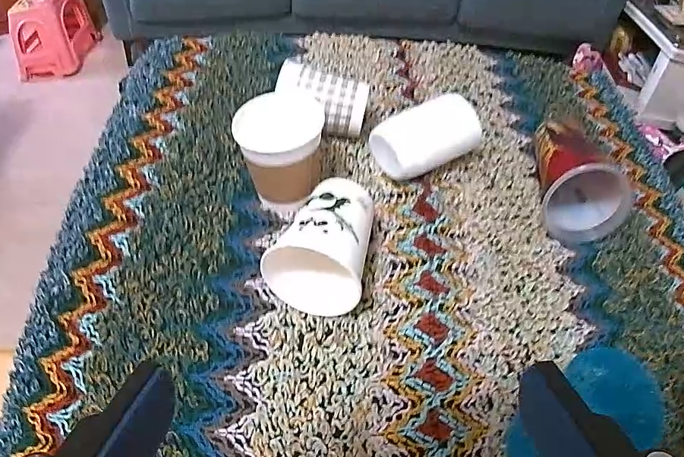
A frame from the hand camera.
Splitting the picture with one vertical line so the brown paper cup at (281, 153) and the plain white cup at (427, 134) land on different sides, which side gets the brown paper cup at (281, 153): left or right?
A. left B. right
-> A
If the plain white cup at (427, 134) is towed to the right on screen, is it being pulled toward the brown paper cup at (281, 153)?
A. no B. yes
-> A
